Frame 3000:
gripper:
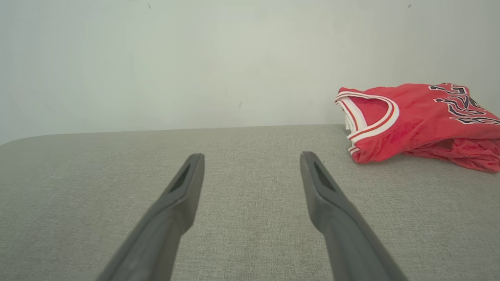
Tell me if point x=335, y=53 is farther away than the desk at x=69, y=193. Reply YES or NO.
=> YES
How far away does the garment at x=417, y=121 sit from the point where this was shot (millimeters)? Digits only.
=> 309
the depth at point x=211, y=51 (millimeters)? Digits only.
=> 610
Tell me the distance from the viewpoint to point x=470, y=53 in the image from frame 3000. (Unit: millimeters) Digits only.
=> 532
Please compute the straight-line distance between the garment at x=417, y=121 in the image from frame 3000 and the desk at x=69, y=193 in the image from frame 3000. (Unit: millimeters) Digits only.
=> 469
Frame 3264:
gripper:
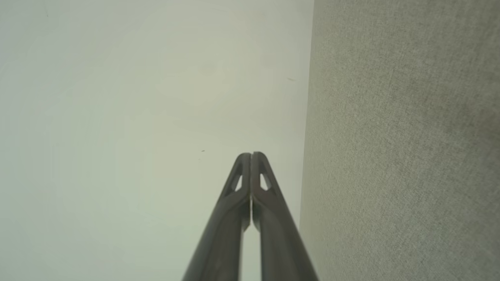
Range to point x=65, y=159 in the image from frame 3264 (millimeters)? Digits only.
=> 449
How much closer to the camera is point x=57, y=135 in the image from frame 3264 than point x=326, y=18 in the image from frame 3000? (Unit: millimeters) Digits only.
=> 109
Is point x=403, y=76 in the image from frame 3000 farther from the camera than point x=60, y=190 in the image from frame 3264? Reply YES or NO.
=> YES
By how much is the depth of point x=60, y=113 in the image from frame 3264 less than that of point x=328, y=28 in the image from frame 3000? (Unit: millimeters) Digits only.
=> 119
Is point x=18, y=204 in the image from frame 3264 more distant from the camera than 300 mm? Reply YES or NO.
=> YES
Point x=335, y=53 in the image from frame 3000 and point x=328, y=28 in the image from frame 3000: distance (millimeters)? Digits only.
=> 59
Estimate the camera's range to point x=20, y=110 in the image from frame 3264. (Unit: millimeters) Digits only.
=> 428
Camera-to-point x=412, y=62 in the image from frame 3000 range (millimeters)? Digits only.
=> 559
